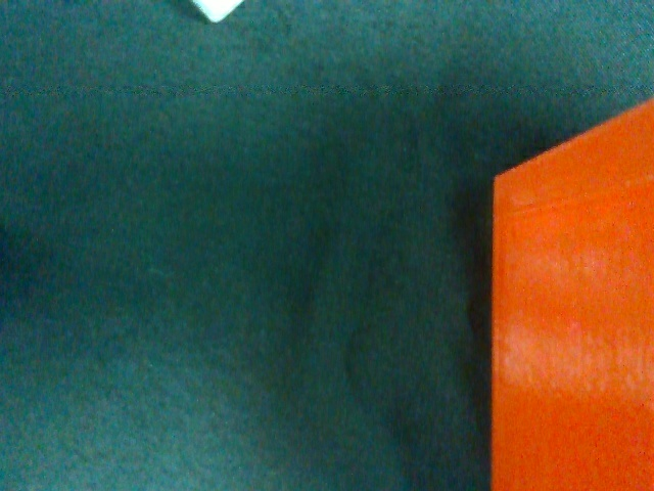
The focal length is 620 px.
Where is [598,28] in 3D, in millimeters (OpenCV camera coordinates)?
(66, -53, 153)

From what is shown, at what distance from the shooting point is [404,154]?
15.4cm

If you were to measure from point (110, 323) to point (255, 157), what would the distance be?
0.055 m

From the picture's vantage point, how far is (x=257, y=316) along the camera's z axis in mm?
155

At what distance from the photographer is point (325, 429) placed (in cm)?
15.4

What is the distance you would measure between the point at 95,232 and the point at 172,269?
2.1 cm

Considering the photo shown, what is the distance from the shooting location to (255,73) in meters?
0.155

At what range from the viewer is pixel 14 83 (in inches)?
6.14

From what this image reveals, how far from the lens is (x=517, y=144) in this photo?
153 mm

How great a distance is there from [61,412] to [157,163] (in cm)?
6.6

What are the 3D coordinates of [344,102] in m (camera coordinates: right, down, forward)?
(0.004, -0.036, 0.154)

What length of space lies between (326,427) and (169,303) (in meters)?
0.050

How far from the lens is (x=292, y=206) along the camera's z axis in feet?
0.507

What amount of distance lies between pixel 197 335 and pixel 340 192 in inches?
1.98

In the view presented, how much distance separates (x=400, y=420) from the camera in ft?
0.505

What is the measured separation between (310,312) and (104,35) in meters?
0.086

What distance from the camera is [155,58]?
6.12 inches

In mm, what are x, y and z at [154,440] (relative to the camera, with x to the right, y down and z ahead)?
(-43, 48, 155)
